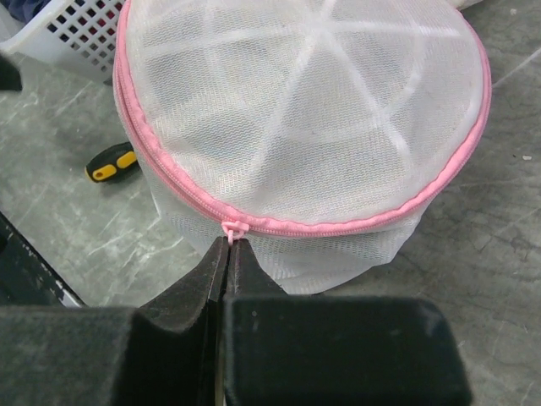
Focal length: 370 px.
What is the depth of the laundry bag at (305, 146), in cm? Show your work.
Physical size ≈ 14.5 cm
Opposite edges: (134, 146), (474, 146)
Apparent size = 474 - 134 = 340 px
Distance = focal length * physical size / apparent size = 370 * 14.5 / 340 = 15.8 cm
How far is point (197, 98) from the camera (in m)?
0.15
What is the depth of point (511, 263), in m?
0.20
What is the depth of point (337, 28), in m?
0.15
